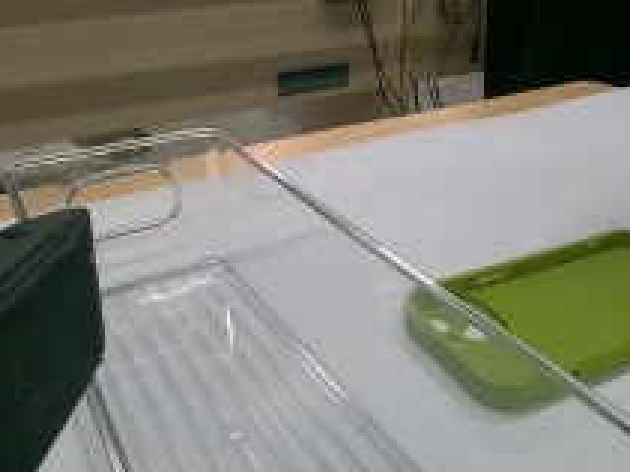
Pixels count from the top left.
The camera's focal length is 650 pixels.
From where the picture was taken, the spot at x=389, y=213 is about 0.40 m away.
As far as I can tell, the spot at x=431, y=79 is 1.82 m from the camera.
Comparing the spot at x=571, y=165 and the spot at x=589, y=58, the smaller distance from the camera belongs to the spot at x=571, y=165.
Seen from the camera, the spot at x=312, y=115 lies at a depth of 1.71 m.
A string stretched from the spot at x=312, y=115 to the spot at x=276, y=73 would measure 0.16 m.
The spot at x=276, y=73 sits 1.61 m from the camera.
The spot at x=574, y=1 lies at roughly 1.42 m from the camera.
